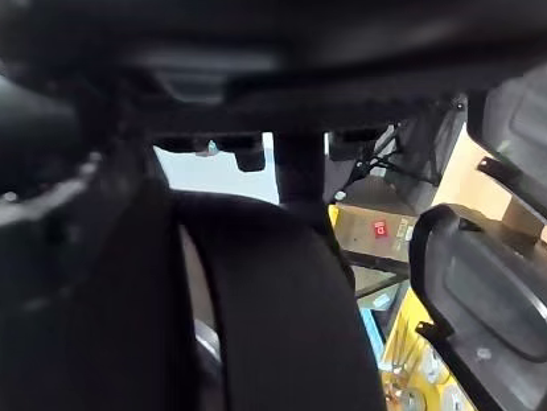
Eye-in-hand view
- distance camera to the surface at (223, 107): 62 mm
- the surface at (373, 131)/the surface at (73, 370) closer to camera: the surface at (73, 370)
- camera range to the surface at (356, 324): 74 mm
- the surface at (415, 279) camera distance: 515 mm
